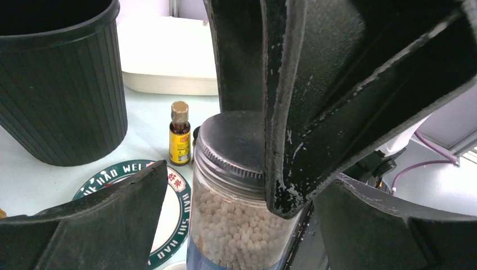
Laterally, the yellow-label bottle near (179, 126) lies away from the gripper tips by 10 cm left.
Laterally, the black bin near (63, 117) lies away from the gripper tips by 26 cm left.
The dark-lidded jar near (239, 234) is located 5 cm from the end effector's fingertips.
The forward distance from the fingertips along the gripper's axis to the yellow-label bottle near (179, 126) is 20 cm.
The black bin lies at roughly 35 cm from the camera.
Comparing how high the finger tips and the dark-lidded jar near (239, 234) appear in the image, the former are higher.
